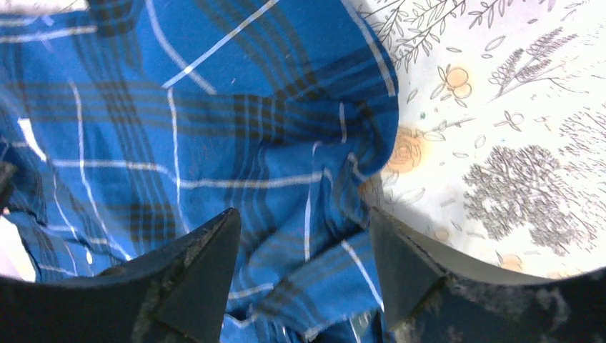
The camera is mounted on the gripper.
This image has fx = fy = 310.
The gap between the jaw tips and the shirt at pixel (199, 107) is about 4.4 inches.
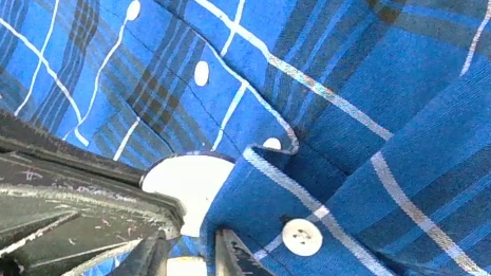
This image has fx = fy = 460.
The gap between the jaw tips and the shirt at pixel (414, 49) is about 4.0 inches.
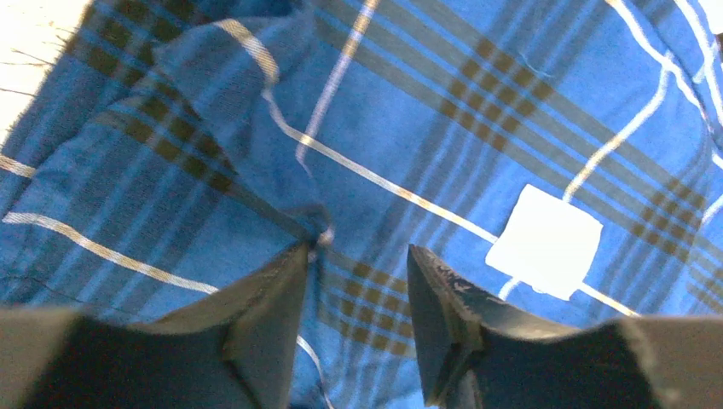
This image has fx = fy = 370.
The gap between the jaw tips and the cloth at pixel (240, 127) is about 2.6 inches.
